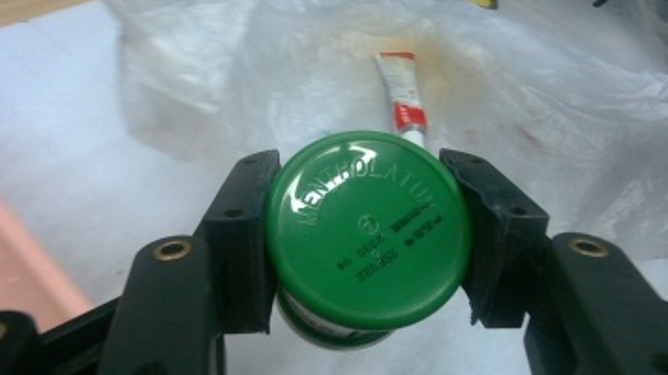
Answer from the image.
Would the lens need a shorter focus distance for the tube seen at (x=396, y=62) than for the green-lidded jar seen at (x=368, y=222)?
no
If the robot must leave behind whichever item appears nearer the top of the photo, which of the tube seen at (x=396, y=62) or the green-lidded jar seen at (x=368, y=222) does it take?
the green-lidded jar
